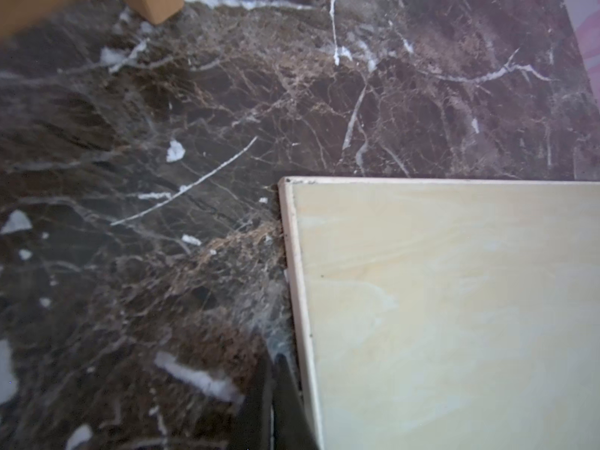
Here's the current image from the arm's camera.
The distance from the camera to the point at (169, 372) is 8cm.
Relative to the camera, the point at (174, 115) sits at a depth of 9cm.
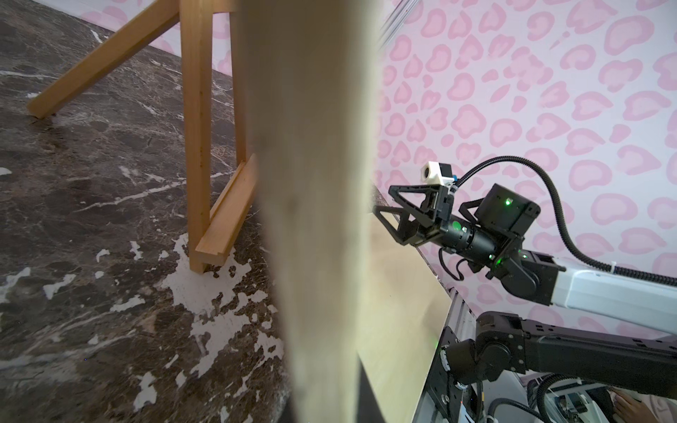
The distance from the camera to the point at (367, 345) is 35cm.
Relative to the camera, the point at (511, 389) sits at a depth of 53cm.
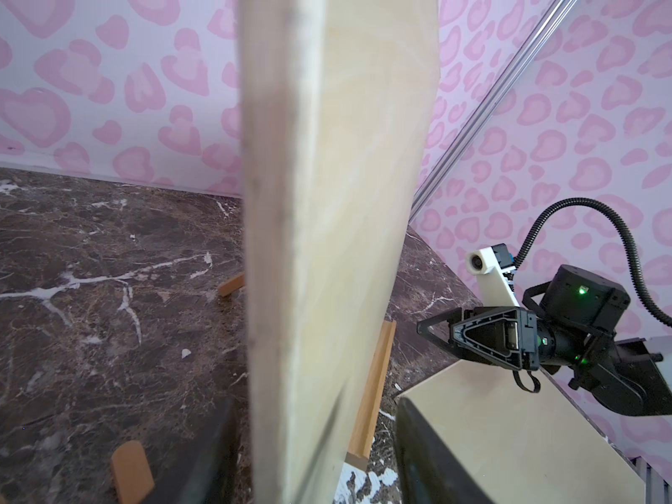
The distance from the camera to the point at (528, 74) is 78cm.
Relative to the camera, the point at (615, 196) sits at a depth of 67cm.
